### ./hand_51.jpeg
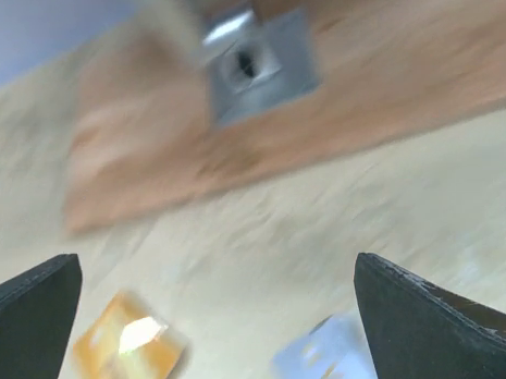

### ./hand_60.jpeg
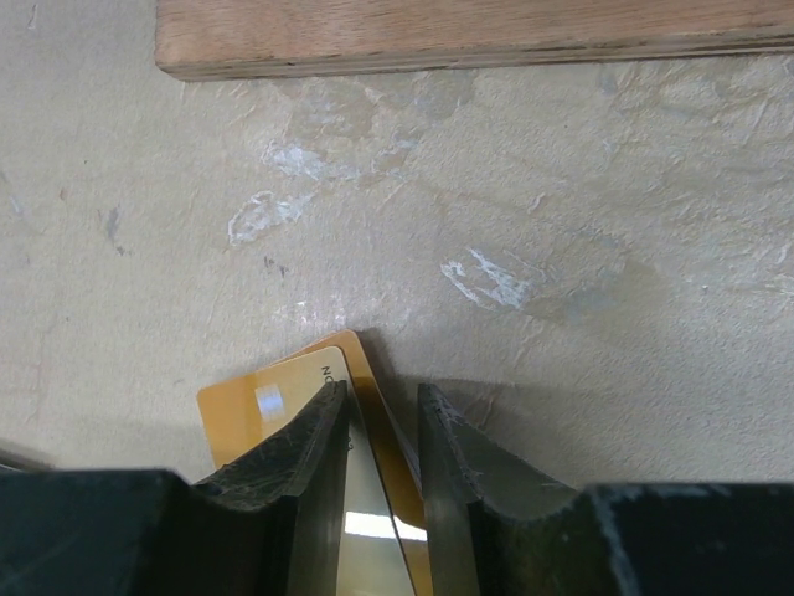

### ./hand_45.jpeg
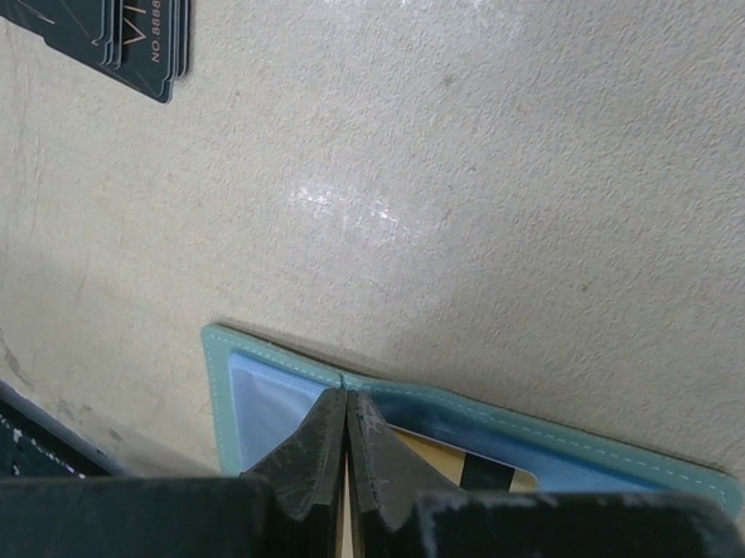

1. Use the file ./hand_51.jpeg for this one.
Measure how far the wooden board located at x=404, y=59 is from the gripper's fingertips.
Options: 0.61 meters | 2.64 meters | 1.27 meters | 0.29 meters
0.29 meters
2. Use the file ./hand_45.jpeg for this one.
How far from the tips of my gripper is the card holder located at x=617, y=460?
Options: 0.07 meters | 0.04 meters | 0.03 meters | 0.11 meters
0.07 meters
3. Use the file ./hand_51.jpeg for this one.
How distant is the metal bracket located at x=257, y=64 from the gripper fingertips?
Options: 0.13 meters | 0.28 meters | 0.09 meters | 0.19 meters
0.28 meters
